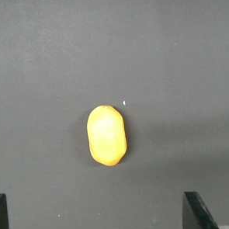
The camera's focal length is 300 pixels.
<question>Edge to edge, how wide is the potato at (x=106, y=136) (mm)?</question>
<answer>57</answer>
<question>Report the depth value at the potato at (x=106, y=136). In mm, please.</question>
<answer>441</answer>
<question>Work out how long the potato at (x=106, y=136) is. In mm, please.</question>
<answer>94</answer>
